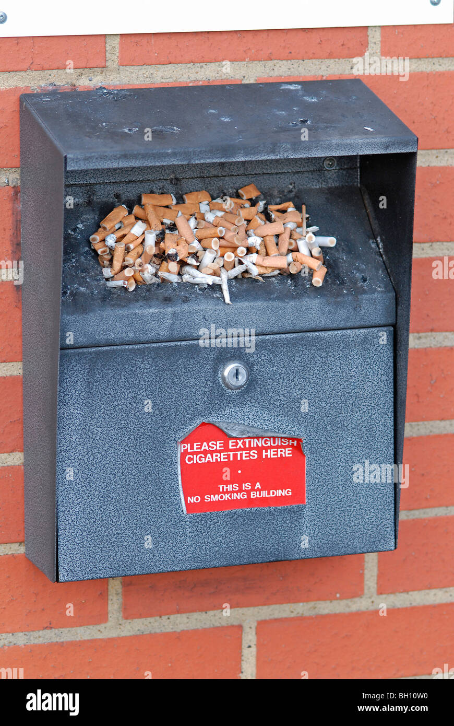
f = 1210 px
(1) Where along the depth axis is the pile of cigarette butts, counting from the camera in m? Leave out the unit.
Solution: 0.995
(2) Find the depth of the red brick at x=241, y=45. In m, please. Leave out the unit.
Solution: 1.047
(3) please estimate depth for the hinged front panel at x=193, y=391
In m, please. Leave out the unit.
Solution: 0.990
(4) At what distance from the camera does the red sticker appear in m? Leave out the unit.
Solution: 1.010
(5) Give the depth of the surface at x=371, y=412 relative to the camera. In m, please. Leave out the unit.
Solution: 1.029
